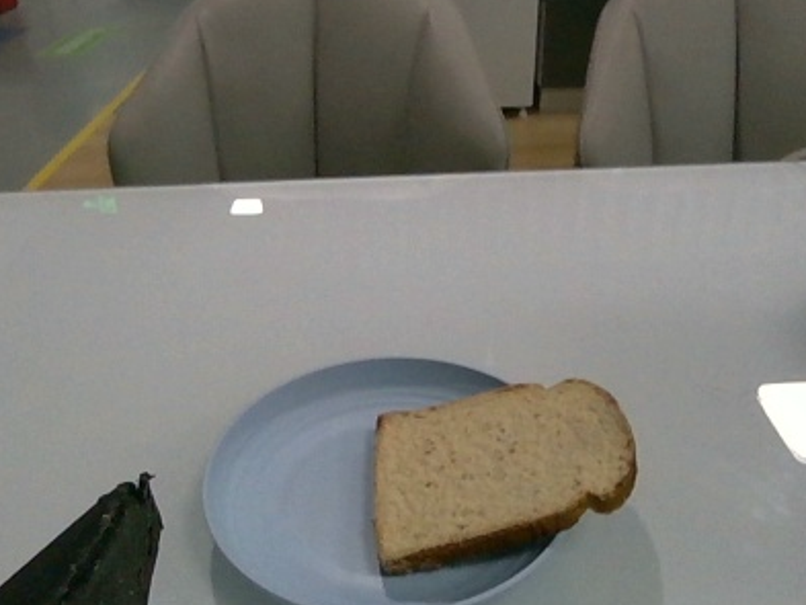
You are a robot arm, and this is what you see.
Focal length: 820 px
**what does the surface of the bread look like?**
it's light brown and speckled with small darker flecks.

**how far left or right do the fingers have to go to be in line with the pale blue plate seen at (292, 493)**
left 62mm

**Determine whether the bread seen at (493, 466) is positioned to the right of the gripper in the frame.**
yes

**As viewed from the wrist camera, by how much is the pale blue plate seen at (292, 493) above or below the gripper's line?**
down 249mm

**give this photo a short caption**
slice of bread on a blue plate

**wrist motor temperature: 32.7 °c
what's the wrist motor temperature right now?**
32.7 °c

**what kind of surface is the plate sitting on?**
a smooth, light grey table

